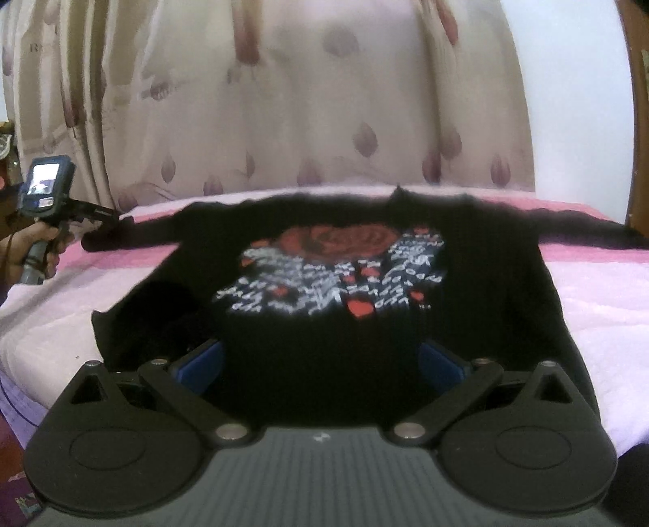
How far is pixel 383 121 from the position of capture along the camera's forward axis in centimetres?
58.3

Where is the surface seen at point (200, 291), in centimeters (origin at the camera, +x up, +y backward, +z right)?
(-2.0, -29.1, -12.7)

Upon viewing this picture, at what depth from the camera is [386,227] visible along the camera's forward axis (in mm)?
398

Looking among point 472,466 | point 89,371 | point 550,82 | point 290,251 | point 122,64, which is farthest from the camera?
point 122,64

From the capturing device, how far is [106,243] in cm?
45.9

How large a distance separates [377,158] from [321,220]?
11.15 inches

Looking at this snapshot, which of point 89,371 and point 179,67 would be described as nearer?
point 89,371

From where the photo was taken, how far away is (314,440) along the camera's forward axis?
54 mm

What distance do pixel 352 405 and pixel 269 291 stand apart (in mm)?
148

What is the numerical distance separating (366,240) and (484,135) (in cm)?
41.9

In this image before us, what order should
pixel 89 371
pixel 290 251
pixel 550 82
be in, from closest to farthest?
pixel 89 371
pixel 290 251
pixel 550 82

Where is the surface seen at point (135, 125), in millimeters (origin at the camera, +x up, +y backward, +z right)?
(389, -625, -509)

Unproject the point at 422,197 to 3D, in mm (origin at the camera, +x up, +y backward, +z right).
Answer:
(126, -491, 165)

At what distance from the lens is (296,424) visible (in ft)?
0.516

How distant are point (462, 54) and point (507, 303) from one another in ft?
1.763

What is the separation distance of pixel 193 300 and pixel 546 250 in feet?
1.368

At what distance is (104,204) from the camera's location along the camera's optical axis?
0.682 meters

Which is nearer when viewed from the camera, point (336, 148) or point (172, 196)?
point (336, 148)

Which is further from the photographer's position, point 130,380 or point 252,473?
point 130,380

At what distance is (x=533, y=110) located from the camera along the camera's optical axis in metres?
0.496

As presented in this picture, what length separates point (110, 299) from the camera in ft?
0.995

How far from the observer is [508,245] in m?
0.314

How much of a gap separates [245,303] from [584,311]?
0.333m
